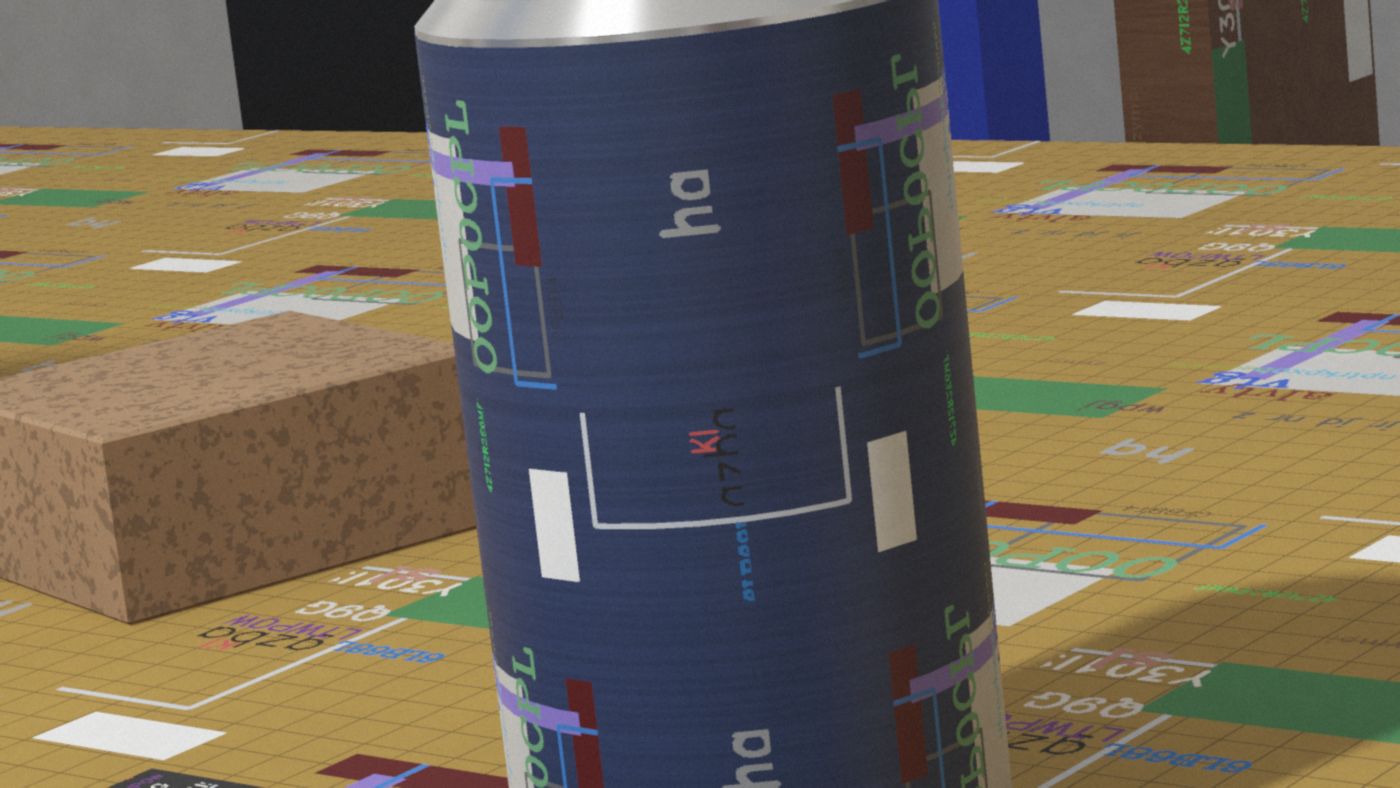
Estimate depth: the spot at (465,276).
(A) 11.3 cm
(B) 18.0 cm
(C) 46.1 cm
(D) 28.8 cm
(C) 46.1 cm

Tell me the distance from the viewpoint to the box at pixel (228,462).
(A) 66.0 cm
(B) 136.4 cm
(A) 66.0 cm

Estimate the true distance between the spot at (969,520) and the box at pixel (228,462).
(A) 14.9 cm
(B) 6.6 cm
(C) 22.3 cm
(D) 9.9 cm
(C) 22.3 cm

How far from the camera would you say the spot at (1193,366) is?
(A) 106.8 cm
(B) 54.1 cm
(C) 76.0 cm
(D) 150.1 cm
(C) 76.0 cm

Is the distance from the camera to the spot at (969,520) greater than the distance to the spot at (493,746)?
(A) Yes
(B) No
(B) No

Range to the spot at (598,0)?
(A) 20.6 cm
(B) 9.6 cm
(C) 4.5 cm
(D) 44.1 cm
(D) 44.1 cm

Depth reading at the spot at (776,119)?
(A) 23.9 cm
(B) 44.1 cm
(B) 44.1 cm

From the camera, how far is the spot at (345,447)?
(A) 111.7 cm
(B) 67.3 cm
(B) 67.3 cm

